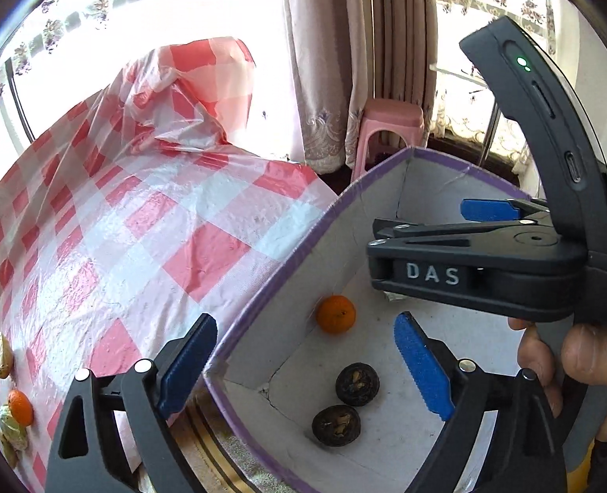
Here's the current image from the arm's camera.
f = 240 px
how far behind the red-checked tabletop at pixel (148, 234), depth-wise, is point (130, 145), in centimeters? Digits only. 13.5
Guess how far point (382, 241) is from the lens. I need it in centimeters. Digits only. 10.2
What's the z-distance of point (356, 193) from the camera, in centimeters? Digits only. 20.8
I need the actual distance from point (206, 100) to the red-checked tabletop at pixel (148, 234), not the on-screen one. I need it in centimeters. Digits only. 19.5
Which is farther out, point (257, 336) or point (428, 206)? point (428, 206)
Let me know the depth of point (206, 100). I need it in centimeters. Digits only. 26.1
